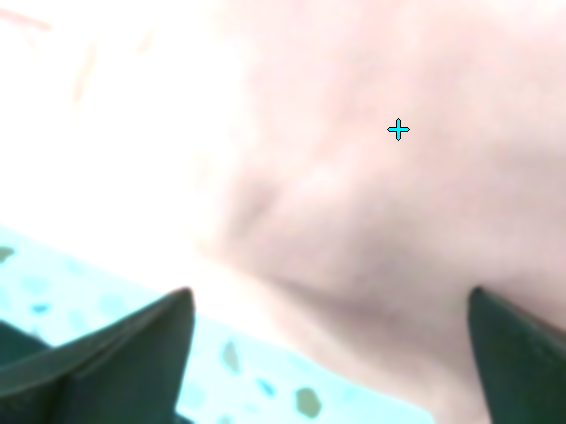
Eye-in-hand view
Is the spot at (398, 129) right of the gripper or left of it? That's right.
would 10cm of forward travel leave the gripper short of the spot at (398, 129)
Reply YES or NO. NO
